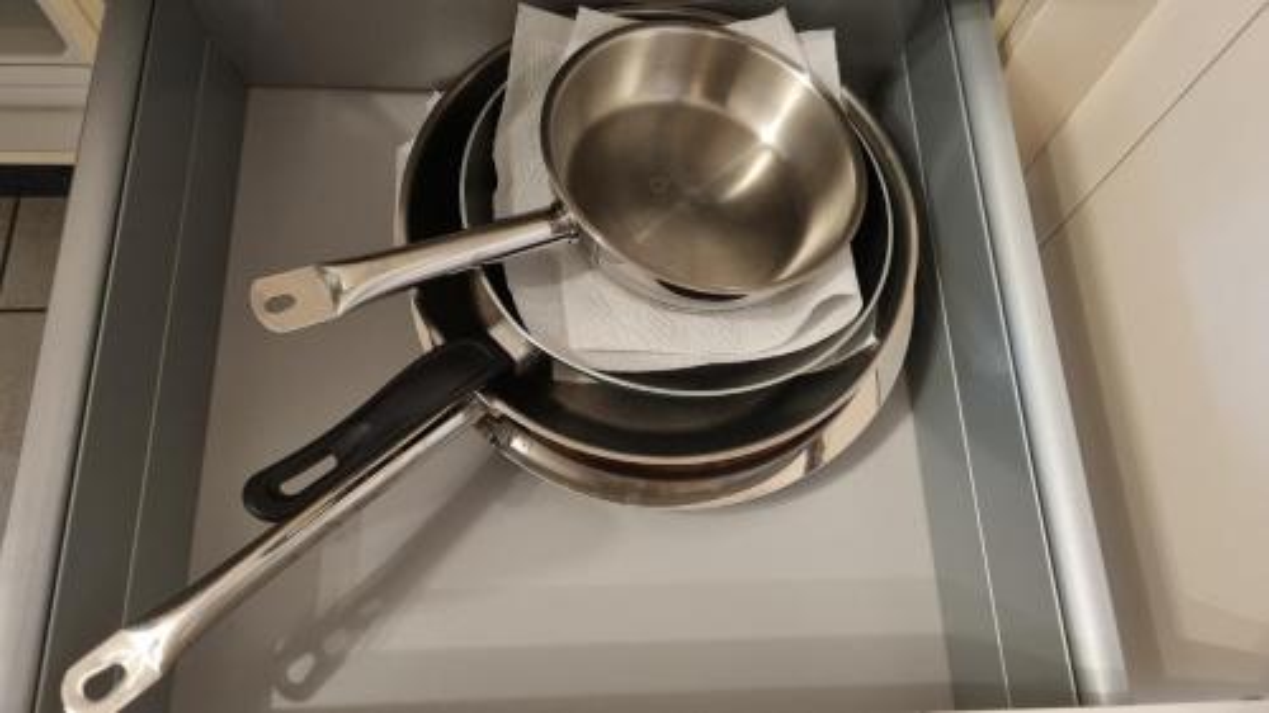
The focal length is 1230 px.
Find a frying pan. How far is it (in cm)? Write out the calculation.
Pixel: (519, 445)
Endpoints: (62, 688), (914, 270)
Apparent size = sqrt((914 - 62)^2 + (688 - 270)^2) = 949 px
Actual size ≈ 50.0 cm
Distance = focal length * actual size / apparent size = 1230 * 50.0 / 949 = 64.8 cm
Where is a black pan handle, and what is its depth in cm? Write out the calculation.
Pixel: (374, 427)
Endpoints: (249, 511), (496, 346)
Apparent size = sqrt((496 - 249)^2 + (511 - 346)^2) = 297 px
Actual size ≈ 13.9 cm
Distance = focal length * actual size / apparent size = 1230 * 13.9 / 297 = 57.6 cm
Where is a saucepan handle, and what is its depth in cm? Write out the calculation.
Pixel: (394, 270)
Endpoints: (252, 310), (572, 222)
Apparent size = sqrt((572 - 252)^2 + (310 - 222)^2) = 332 px
Actual size ≈ 15.2 cm
Distance = focal length * actual size / apparent size = 1230 * 15.2 / 332 = 56.3 cm
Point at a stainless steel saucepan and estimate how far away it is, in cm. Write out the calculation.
Pixel: (653, 181)
Endpoints: (252, 293), (846, 125)
Apparent size = sqrt((846 - 252)^2 + (293 - 125)^2) = 617 px
Actual size ≈ 34.5 cm
Distance = focal length * actual size / apparent size = 1230 * 34.5 / 617 = 68.8 cm
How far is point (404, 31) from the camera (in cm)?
70.9
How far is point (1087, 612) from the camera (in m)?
0.569
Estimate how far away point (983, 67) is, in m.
0.668
